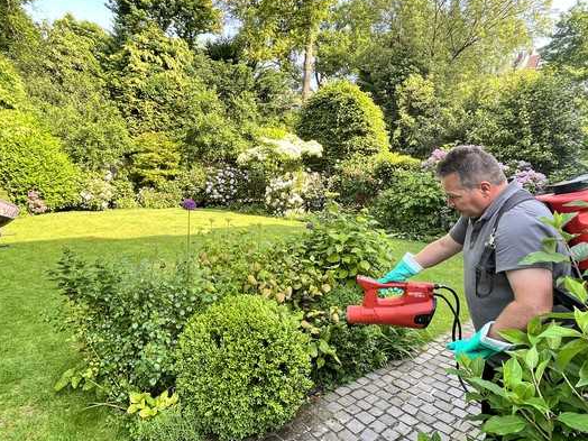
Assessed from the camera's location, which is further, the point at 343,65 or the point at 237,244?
the point at 343,65

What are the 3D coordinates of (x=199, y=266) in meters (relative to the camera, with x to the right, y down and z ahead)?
(-0.81, 0.40, 2.96)

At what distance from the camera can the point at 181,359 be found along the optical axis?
88.8 inches

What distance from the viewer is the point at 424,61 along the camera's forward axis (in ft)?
49.8

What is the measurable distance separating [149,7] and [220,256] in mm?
16170

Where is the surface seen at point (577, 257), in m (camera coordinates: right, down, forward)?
(0.92, 0.12, 1.15)

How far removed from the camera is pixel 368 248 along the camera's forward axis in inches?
125

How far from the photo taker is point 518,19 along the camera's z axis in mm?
15473

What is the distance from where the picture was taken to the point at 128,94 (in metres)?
13.3

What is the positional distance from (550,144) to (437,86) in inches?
299

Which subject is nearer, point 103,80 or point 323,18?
point 103,80

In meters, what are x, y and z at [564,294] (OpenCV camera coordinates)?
(1.18, 0.33, 1.54)

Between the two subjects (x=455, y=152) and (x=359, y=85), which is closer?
(x=455, y=152)

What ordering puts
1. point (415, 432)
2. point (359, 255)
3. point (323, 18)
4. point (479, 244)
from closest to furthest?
point (479, 244), point (415, 432), point (359, 255), point (323, 18)

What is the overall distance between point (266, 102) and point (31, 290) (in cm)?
1391

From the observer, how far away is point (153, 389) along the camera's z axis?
98.3 inches

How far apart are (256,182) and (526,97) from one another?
7.60 m

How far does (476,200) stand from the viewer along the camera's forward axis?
1.80 metres

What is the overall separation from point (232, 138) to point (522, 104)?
8.66 meters

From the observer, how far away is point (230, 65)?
16.4 metres

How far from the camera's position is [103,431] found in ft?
7.49

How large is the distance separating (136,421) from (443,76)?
17.3 meters

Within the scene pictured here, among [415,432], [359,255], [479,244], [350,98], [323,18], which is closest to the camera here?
[479,244]
